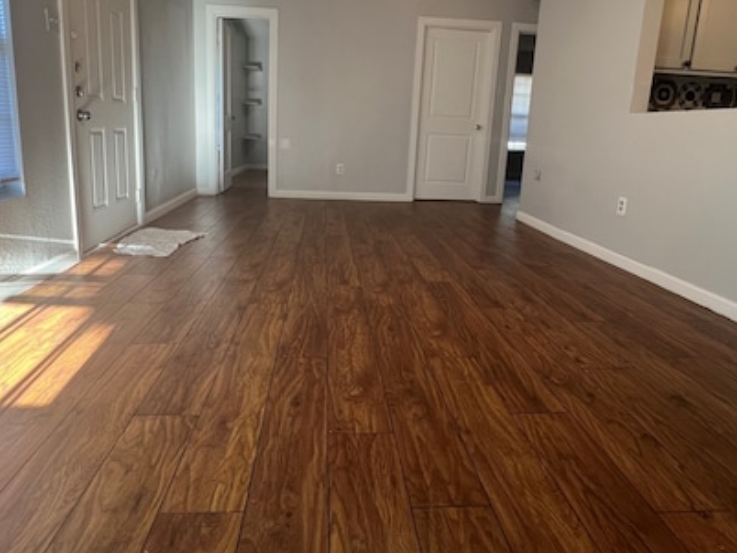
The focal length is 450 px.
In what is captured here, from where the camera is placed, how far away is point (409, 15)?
178 inches

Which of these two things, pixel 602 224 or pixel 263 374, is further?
pixel 602 224

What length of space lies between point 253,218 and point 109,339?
2336 mm

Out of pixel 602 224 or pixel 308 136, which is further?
pixel 308 136

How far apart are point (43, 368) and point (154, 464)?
692 millimetres

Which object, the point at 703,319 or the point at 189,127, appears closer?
the point at 703,319

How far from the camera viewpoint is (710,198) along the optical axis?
2275 millimetres

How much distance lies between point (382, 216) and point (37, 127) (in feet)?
9.25

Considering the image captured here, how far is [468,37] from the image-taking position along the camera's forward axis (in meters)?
4.70

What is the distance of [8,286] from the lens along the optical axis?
203cm

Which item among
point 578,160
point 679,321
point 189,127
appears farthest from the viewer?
point 189,127

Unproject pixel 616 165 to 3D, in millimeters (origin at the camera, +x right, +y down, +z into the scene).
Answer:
(1641, -756, 2904)

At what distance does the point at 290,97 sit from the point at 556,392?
4233 mm

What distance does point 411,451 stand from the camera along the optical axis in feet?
4.10

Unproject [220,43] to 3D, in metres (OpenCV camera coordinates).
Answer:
(-1.61, -2.57, 4.52)

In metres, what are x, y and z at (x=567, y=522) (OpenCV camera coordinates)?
(0.43, 0.52, 1.07)

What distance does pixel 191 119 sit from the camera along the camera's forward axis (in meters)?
4.60

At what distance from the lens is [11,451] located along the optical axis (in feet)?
3.85

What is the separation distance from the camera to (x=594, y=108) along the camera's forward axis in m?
3.07

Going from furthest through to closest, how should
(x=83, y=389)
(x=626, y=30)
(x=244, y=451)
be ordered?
(x=626, y=30) > (x=83, y=389) > (x=244, y=451)

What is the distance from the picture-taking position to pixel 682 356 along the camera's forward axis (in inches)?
72.3

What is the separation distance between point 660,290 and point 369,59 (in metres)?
3.62

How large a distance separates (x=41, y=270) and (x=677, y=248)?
340 cm
